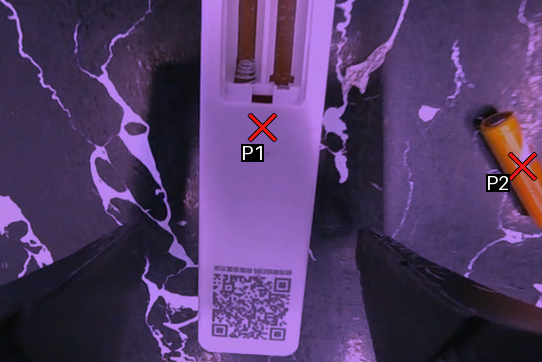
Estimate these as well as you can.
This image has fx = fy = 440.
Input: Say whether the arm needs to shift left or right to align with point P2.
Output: Right.
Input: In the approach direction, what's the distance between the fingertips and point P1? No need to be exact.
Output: About 1 cm.
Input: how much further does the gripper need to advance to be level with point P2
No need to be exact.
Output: About 1 cm.
